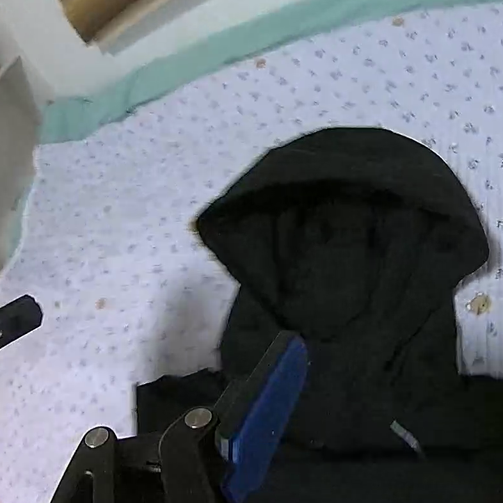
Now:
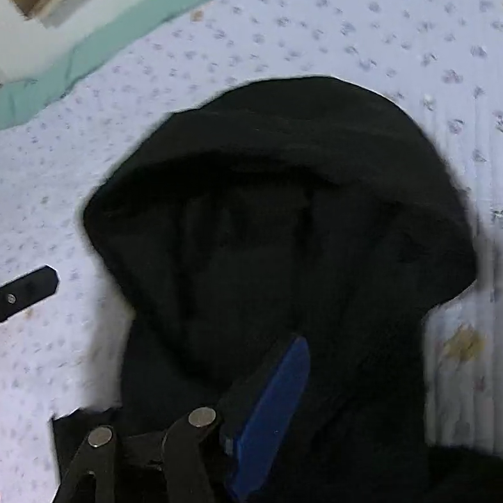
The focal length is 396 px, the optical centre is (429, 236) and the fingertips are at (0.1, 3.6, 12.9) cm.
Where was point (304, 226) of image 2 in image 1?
[371, 230]
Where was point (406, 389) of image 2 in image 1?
[443, 336]
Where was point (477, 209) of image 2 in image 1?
[487, 219]
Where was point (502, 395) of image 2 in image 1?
out of view
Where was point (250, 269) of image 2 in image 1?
[333, 259]
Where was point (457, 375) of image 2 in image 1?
[475, 323]
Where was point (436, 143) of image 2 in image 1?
[459, 176]
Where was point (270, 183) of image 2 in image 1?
[345, 202]
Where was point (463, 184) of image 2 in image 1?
[478, 203]
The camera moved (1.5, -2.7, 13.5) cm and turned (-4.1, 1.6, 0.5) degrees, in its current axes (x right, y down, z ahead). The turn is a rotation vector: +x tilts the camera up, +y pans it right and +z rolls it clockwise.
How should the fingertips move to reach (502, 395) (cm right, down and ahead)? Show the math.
In image 1: out of view, so can't triangulate
Depth by eye ≈ 21.9 cm
Right of the camera ≈ 4.4 cm
Down from the camera ≈ 9.5 cm
From the fingertips = (right, down, depth) − fingertips = (4.4, 9.5, 21.9) − (0.1, 3.6, 12.9) = (4.3, 5.9, 9.0) cm
Between the fingers? no
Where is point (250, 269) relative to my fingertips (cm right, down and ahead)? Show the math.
In image 1: (333, 259)
Lens distortion: too large to triangulate
Depth by eye ≈ 24.5 cm
Right of the camera ≈ -12.0 cm
Down from the camera ≈ 2.2 cm
From the fingertips = (right, down, depth) − fingertips = (-12.0, 2.2, 24.5) − (0.1, 3.6, 12.9) = (-12.1, -1.4, 11.6) cm
Between the fingers? no
